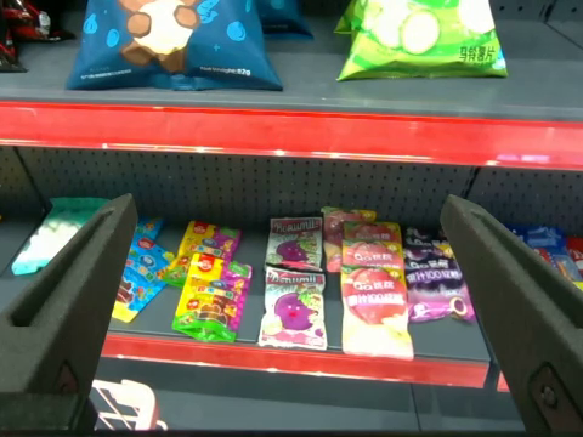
<question>please estimate depth for pixel (43,18)
A. 28.8 centimetres
B. 47.9 centimetres</question>
<answer>B</answer>
<question>please estimate depth for pixel (286,141)
A. 17.8 centimetres
B. 37.1 centimetres</question>
<answer>B</answer>
<question>please estimate depth for pixel (414,66)
A. 41.3 centimetres
B. 24.3 centimetres</question>
<answer>A</answer>
